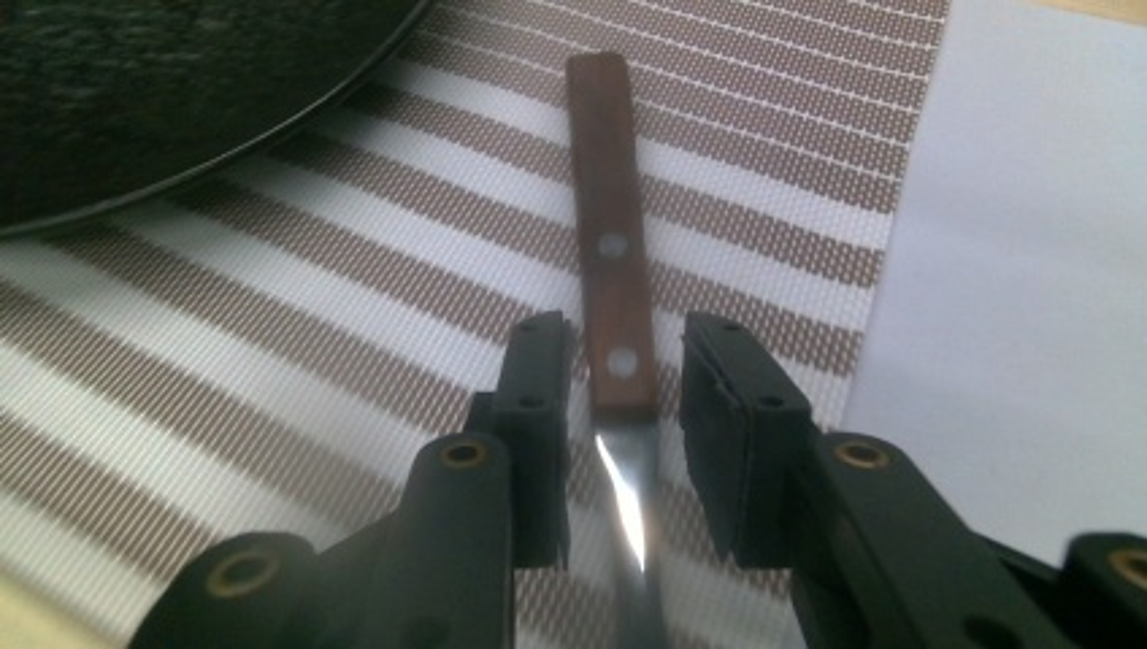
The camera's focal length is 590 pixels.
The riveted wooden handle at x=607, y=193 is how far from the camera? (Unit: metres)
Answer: 0.136 m
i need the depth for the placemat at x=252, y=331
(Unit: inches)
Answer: 5.0 in
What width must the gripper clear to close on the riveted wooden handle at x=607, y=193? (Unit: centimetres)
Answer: 1.4 cm
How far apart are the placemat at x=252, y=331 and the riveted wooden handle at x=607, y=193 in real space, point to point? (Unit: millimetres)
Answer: 84 mm
